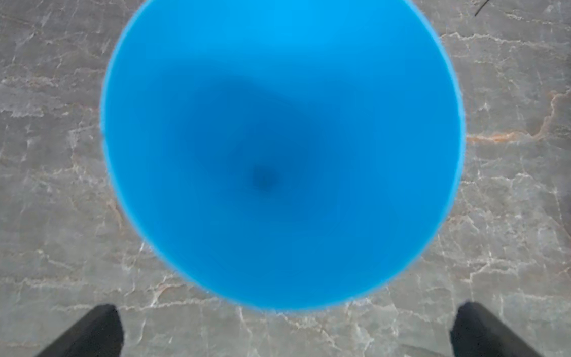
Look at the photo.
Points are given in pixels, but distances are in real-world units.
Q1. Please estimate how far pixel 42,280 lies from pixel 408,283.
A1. Roughly 23.5 centimetres.

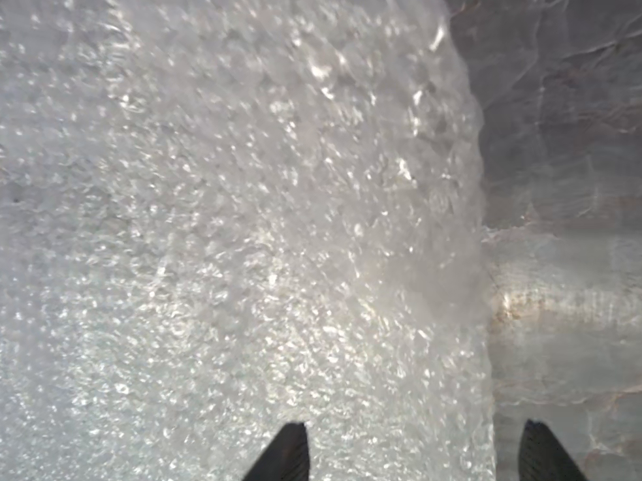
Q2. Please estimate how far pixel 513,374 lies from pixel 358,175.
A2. Roughly 8.3 centimetres.

